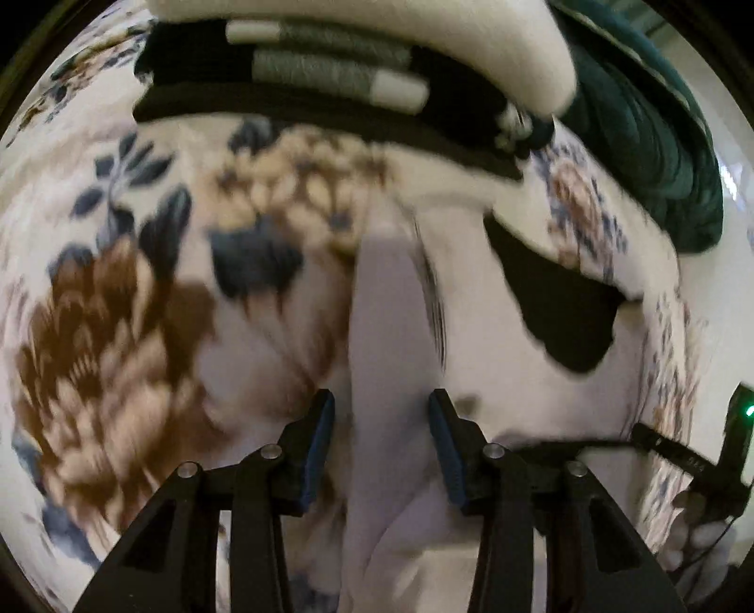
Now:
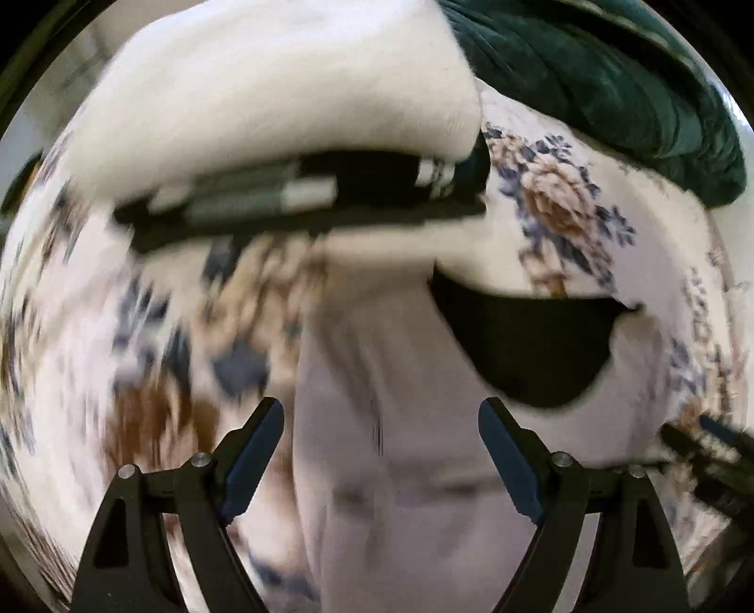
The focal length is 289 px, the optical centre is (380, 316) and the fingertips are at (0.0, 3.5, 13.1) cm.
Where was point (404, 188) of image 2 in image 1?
[475, 126]
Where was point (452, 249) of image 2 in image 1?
[498, 201]
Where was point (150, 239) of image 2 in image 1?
[169, 94]
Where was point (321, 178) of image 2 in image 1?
[416, 78]
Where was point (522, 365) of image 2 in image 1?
[554, 323]
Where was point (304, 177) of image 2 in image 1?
[400, 71]
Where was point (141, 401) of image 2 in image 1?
[93, 282]
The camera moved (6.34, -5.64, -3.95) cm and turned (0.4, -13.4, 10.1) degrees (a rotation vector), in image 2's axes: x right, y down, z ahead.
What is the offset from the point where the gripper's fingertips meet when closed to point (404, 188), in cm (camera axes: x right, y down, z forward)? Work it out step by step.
Match in image 1: (475, 126)
Lens distortion: too large to triangulate
Depth ≈ 18.5 cm
Right of the camera ≈ 1.6 cm
Down from the camera ≈ -8.9 cm
From the fingertips = (right, down, depth) − fingertips = (1.6, -8.9, 18.5) − (0.0, 3.5, 13.1) = (1.6, -12.4, 5.4) cm
Between the fingers? no
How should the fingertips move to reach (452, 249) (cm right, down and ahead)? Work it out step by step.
Match in image 1: (498, 201)
Lens distortion: too large to triangulate
Depth ≈ 21.0 cm
Right of the camera ≈ 5.4 cm
Down from the camera ≈ -5.1 cm
From the fingertips = (right, down, depth) − fingertips = (5.4, -5.1, 21.0) − (0.0, 3.5, 13.1) = (5.4, -8.6, 7.9) cm
Between the fingers? no
